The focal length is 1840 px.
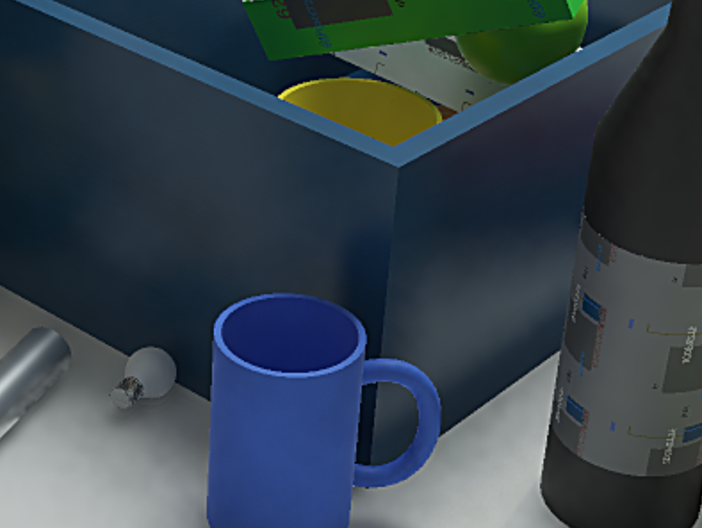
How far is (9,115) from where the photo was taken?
930 millimetres

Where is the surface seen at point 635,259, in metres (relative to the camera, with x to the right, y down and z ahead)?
(0.118, -0.002, 0.767)

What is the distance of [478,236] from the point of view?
85.3 centimetres

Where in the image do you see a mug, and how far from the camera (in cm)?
[296,425], 77.5 cm

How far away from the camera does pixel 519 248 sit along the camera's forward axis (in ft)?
2.92

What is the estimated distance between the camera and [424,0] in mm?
971

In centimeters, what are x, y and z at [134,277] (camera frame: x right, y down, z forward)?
(-10.7, 0.7, 91.4)

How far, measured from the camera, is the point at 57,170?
0.92 meters

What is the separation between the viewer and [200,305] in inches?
35.03

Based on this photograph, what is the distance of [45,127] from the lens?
3.003 feet

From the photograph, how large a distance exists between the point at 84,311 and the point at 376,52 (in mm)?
275

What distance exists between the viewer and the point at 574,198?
919 millimetres

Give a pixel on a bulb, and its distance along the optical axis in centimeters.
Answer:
[145,377], 89.4 centimeters
